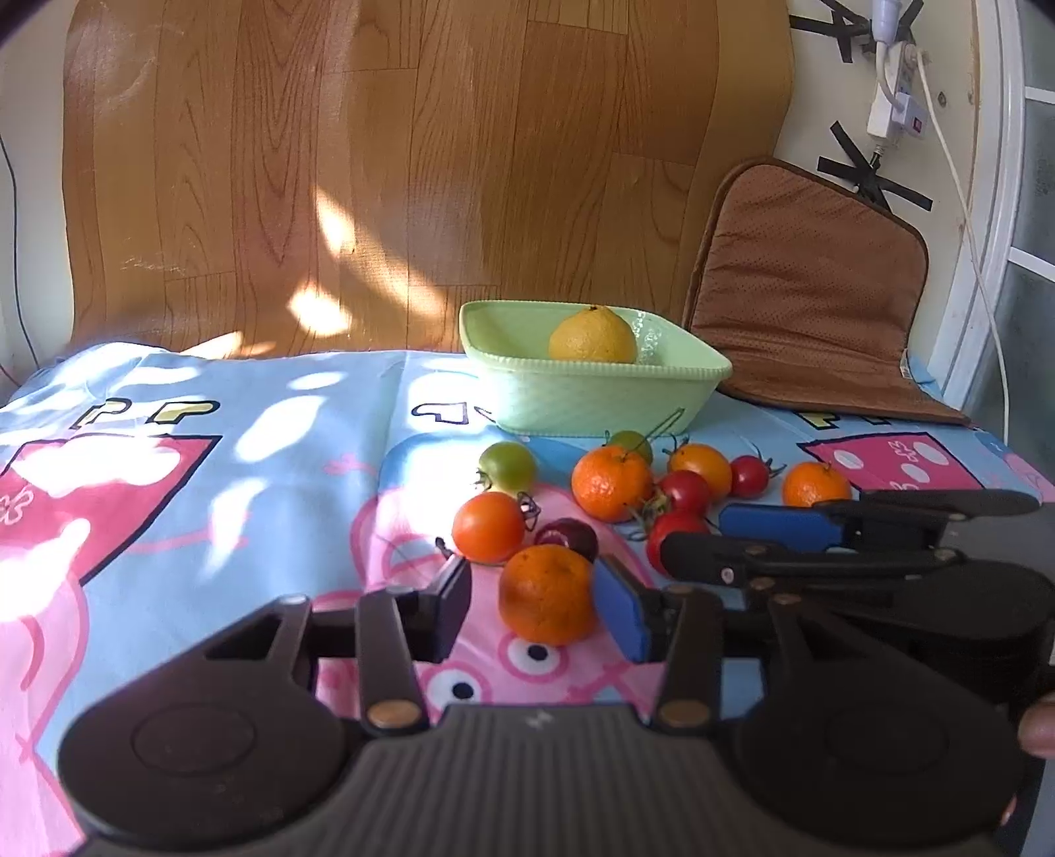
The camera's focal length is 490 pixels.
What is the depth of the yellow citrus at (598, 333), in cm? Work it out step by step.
True size ≈ 6.3 cm
Edges: (552, 332), (635, 335)
Size in pixels = √((635 - 552)² + (335 - 332)²) = 83 px
Depth = focal length × true size / size in pixels = 490 × 6.3 / 83 = 37.2 cm
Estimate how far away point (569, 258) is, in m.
0.457
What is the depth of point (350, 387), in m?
0.341
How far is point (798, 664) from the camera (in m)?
0.065
